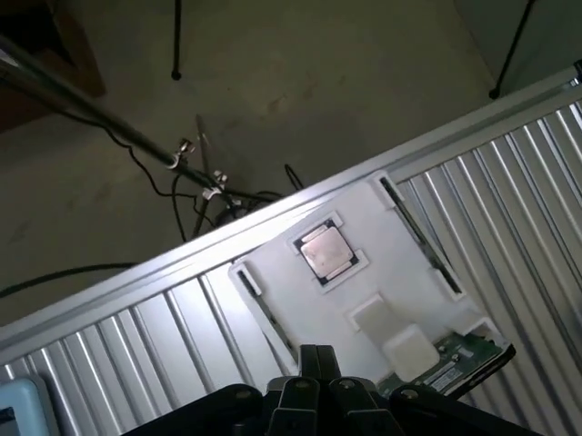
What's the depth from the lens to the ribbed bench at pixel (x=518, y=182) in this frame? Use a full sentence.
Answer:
From the viewpoint of this photo, the ribbed bench at pixel (x=518, y=182) is 38.3 cm away.
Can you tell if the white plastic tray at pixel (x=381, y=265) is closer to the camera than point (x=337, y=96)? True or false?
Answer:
True.
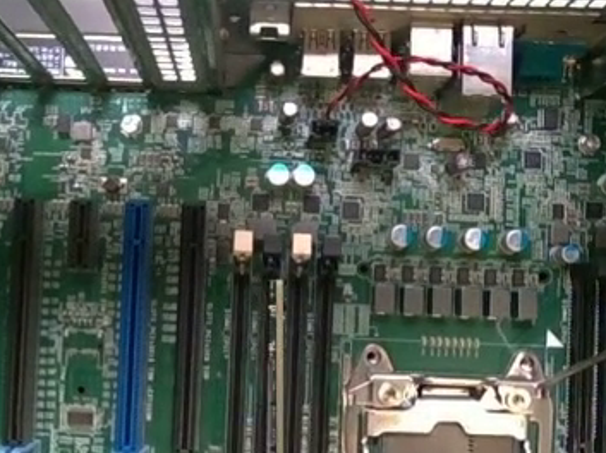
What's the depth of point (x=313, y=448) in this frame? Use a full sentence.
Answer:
From the viewpoint of this photo, point (x=313, y=448) is 24.3 cm away.
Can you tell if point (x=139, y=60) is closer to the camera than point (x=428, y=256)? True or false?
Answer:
True.
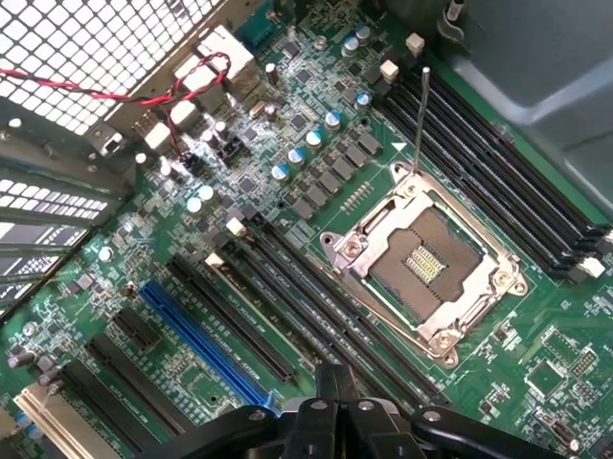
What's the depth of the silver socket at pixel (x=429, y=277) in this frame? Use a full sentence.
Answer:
From the viewpoint of this photo, the silver socket at pixel (x=429, y=277) is 20.9 cm away.
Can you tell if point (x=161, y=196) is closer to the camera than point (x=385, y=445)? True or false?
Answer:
False.
